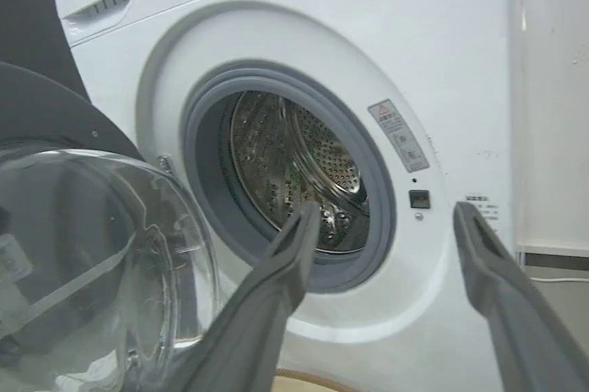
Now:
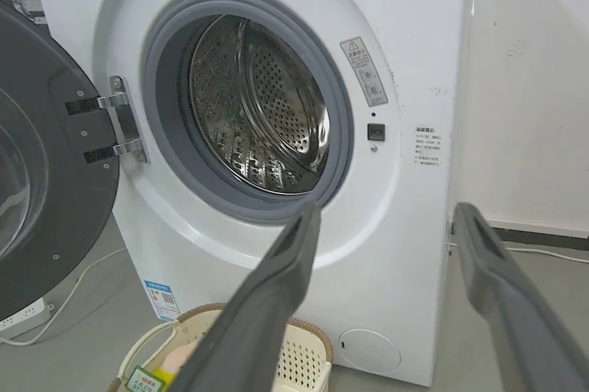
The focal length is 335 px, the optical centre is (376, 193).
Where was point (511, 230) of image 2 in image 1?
out of view
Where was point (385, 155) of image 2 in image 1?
[433, 223]
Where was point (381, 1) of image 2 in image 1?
[408, 60]
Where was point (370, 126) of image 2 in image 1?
[412, 193]
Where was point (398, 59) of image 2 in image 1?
[436, 123]
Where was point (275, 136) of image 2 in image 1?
[326, 179]
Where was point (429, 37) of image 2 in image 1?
[471, 94]
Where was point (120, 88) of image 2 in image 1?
[166, 167]
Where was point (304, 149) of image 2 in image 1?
[356, 189]
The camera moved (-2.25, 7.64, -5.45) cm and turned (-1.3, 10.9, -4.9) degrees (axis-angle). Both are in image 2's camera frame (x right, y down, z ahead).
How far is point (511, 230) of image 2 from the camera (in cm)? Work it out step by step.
Same point in image 1: out of view, so can't triangulate
Depth: about 96.6 cm
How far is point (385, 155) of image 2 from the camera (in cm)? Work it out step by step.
Same point in image 1: (433, 223)
Lens distortion: small
With the camera's turn undone = (433, 223) rotated by (1.3, -10.9, 4.9) degrees = (366, 217)
Shift in y = 217 - 155 = 62 px
Pixels from centre = 217 - 193 = 24 px
Depth = (focal length * move down - pixels from centre * move ahead) / shift = (335 * 7.64 - 24 * (-5.45)) / 62 = (2559.4 - (-130.8)) / 62 = 2690.2 / 62 = 43.4 cm
